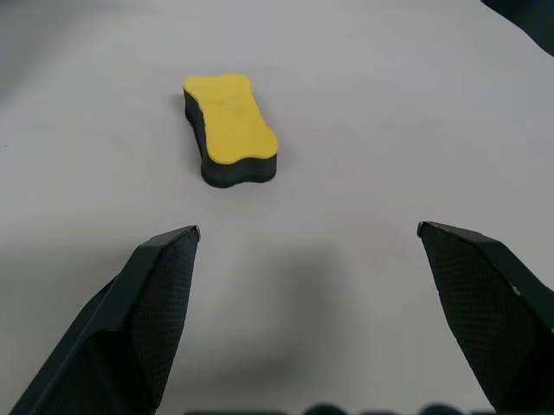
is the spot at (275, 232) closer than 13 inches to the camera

Yes

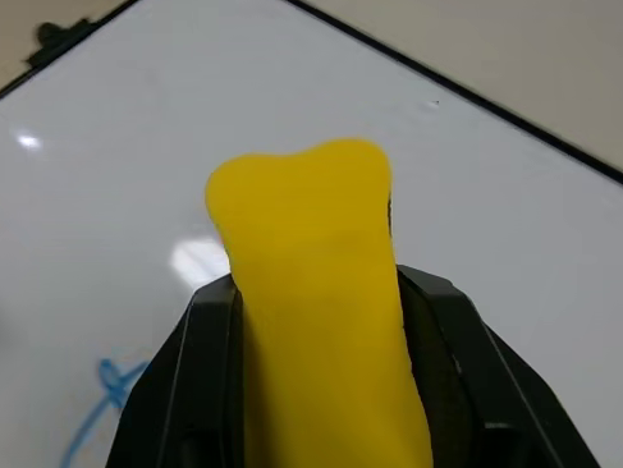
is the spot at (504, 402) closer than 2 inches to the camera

No

